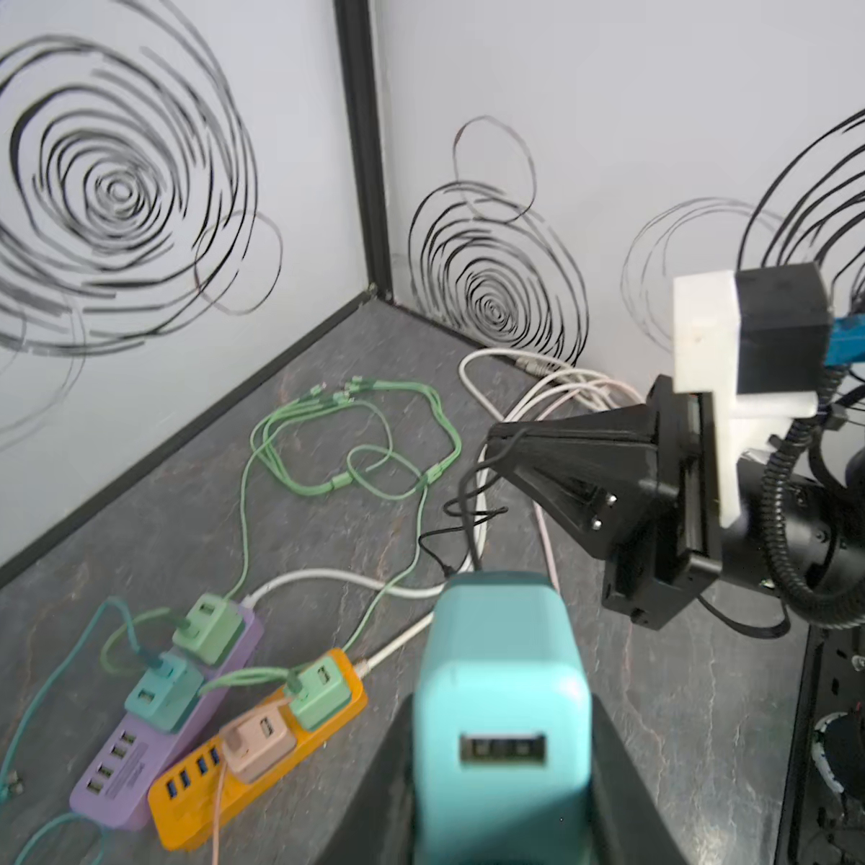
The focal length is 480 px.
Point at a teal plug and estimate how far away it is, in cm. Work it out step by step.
Location: (158, 701)
Edges: (142, 676), (191, 706)
Size in pixels = √((191 − 142)² + (706 − 676)²) = 57 px
True size ≈ 4.2 cm
Depth = focal length × true size / size in pixels = 480 × 4.2 / 57 = 35.4 cm
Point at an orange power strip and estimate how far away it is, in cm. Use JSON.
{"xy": [183, 812], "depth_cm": 35.2}
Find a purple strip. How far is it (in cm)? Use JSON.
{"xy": [115, 806], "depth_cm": 35.0}
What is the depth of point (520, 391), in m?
0.676
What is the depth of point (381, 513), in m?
0.544
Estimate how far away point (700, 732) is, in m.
0.441
